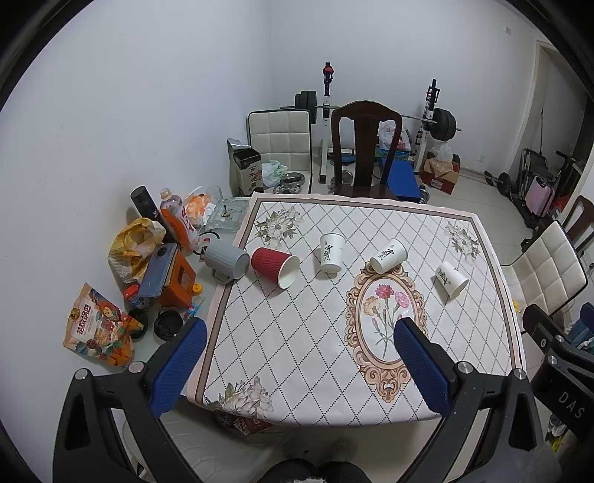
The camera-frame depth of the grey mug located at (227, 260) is 55 centimeters.
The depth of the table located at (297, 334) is 49 centimeters.
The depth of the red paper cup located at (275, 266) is 52 centimeters.
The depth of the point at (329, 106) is 171 centimeters.
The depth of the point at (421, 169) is 202 centimeters.
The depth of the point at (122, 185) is 46 centimeters.
